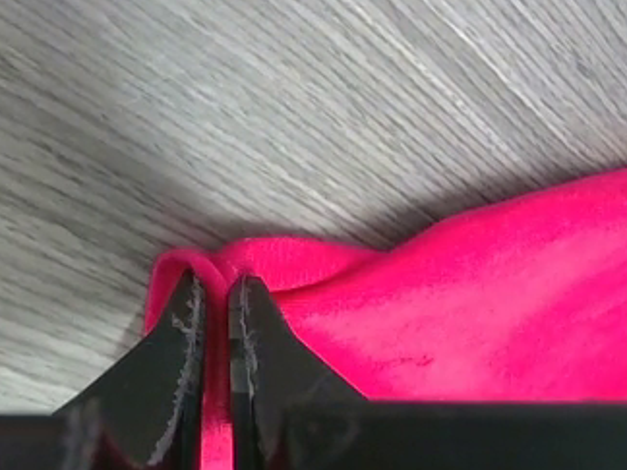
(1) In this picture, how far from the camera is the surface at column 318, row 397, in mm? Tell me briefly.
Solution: It's 87 millimetres away.
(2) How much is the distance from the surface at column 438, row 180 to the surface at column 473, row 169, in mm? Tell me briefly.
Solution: Around 9 millimetres.
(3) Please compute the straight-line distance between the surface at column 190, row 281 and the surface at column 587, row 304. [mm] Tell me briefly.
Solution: About 125 millimetres, straight-line.
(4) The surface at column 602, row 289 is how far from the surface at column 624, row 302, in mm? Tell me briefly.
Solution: It comes to 16 millimetres.
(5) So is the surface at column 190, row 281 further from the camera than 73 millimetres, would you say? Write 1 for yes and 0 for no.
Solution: 1
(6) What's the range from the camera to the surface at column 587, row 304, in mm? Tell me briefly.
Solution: Roughly 215 millimetres from the viewpoint.
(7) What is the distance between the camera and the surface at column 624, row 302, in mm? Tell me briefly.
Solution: The surface at column 624, row 302 sits about 225 millimetres away.
